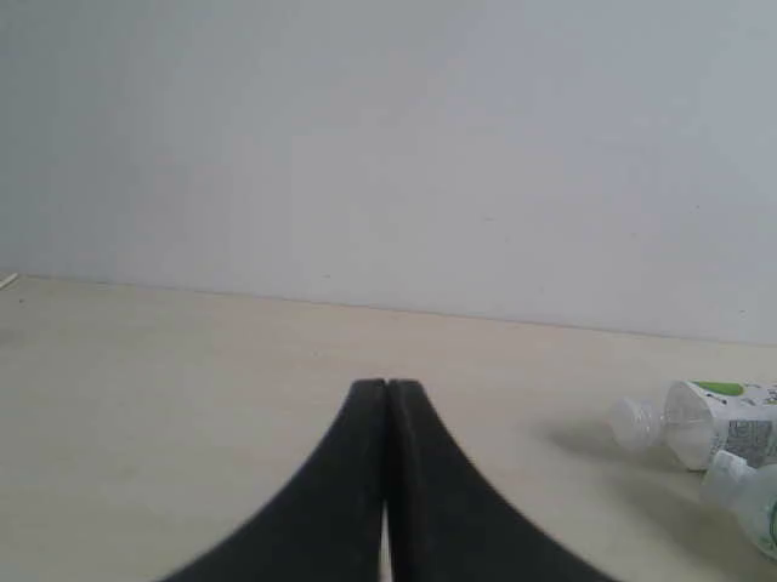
The off-center distance of the white-green bottle at pixel 716,418 from the gripper centerline is 25.5 cm to the right.
